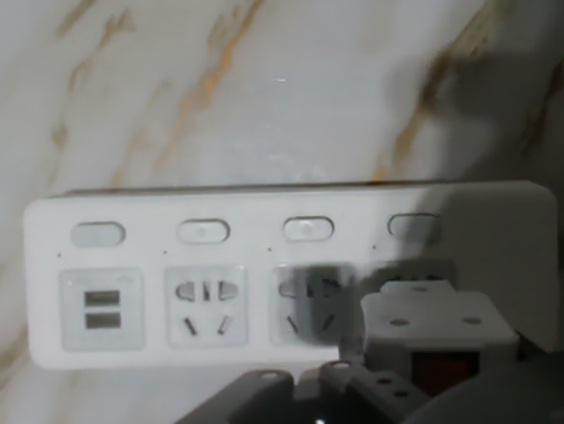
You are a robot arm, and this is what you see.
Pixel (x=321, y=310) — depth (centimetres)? 25.9 cm
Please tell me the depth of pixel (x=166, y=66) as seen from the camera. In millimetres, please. 287 mm
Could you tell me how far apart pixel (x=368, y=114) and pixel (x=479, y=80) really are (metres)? 0.051 m
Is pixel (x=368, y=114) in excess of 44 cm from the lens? no
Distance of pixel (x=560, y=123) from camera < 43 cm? yes
